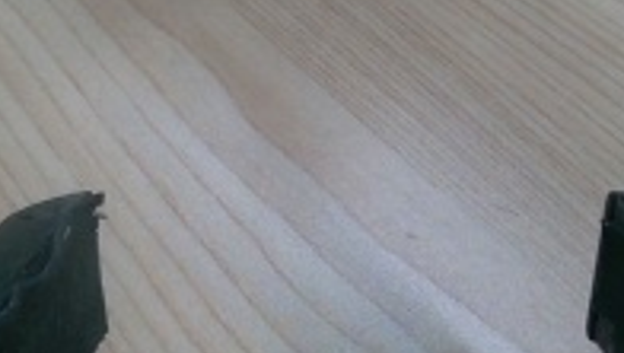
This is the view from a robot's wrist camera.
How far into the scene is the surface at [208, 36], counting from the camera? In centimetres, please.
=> 18.1 centimeters.
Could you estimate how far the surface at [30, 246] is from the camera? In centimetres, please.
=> 8.0 centimeters.
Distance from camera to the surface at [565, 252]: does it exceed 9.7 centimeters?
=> Yes.
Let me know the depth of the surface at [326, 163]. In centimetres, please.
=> 16.5 centimeters.
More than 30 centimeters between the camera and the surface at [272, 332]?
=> No.
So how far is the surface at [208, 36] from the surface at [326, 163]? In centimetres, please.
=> 4.8 centimeters.
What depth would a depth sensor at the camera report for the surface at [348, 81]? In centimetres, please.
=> 17.4 centimeters.
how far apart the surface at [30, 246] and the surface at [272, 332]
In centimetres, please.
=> 7.8 centimeters.
